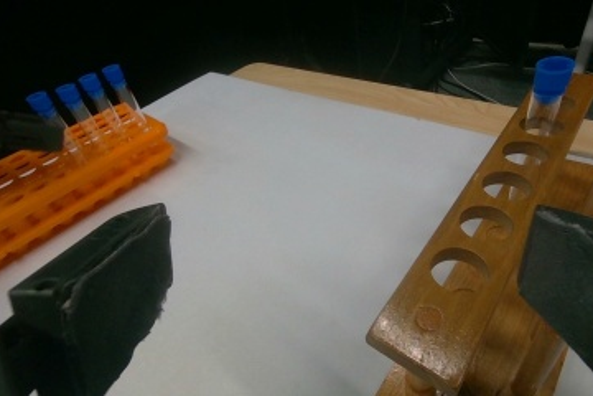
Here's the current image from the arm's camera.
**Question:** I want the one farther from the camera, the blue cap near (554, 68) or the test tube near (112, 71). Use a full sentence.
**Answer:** Measured from the camera, the farther of the blue cap near (554, 68) and the test tube near (112, 71) is the test tube.

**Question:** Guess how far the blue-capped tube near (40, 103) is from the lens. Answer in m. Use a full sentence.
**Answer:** The camera is separated from the blue-capped tube near (40, 103) by 0.312 m.

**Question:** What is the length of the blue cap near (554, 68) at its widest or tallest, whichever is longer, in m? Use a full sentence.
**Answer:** From one end to the other, the blue cap near (554, 68) is roughly 0.022 m.

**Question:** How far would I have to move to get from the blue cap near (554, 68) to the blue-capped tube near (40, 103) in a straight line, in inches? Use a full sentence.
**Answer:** A straight line from the blue cap near (554, 68) to the blue-capped tube near (40, 103) would be 15.1 in long.

